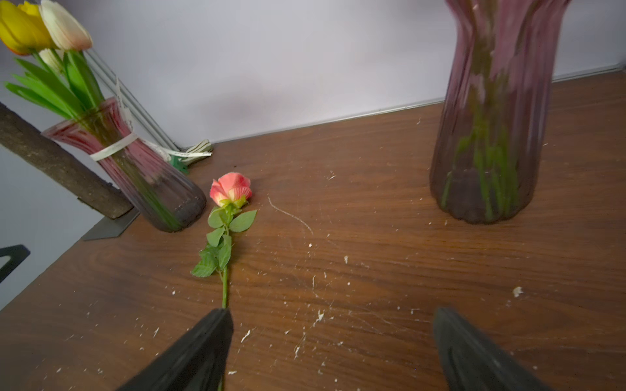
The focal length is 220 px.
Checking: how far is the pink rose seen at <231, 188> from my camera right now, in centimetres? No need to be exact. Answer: 40 cm.
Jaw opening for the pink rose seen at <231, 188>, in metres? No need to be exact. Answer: 0.05 m.
